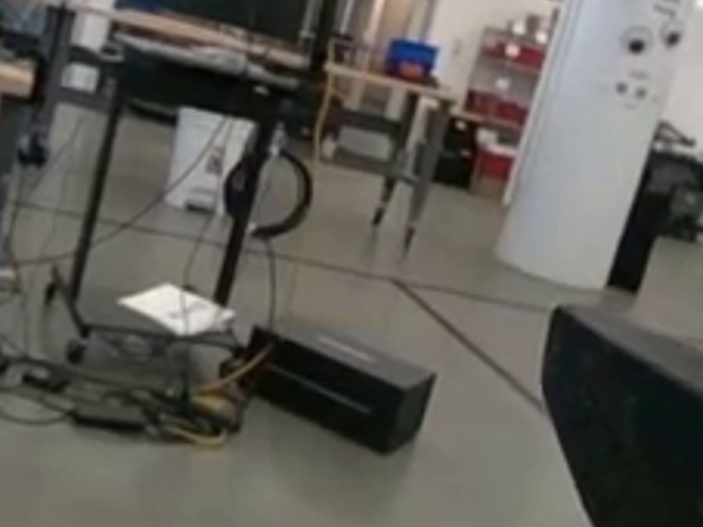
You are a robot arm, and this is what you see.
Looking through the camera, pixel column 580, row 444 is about 10.8 centimeters away.
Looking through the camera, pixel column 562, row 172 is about 448.3 centimeters away.
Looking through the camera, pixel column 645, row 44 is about 438.0 centimeters away.
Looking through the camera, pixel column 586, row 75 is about 440.9 centimeters away.
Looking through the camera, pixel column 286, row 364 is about 247.7 centimeters away.
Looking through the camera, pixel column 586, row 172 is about 446.9 centimeters away.
